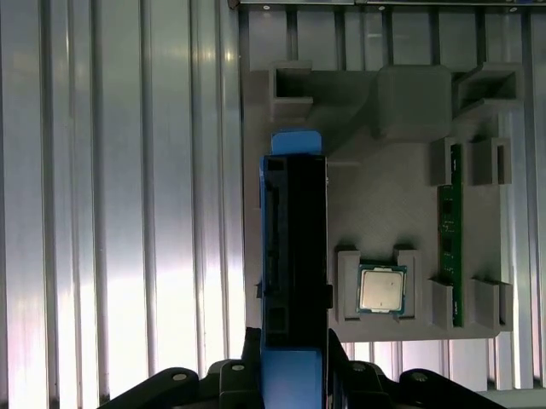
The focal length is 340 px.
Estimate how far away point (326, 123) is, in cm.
26.9
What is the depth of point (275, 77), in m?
0.23
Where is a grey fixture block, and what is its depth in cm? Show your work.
Pixel: (288, 104)
Edge pixels: (290, 61), (291, 118)
Size in the image = sqrt((291 - 290)^2 + (118 - 61)^2) = 57 px
Actual size ≈ 4.1 cm
Distance = focal length * actual size / size in the image = 340 * 4.1 / 57 = 24.5 cm
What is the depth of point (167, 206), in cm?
27.1
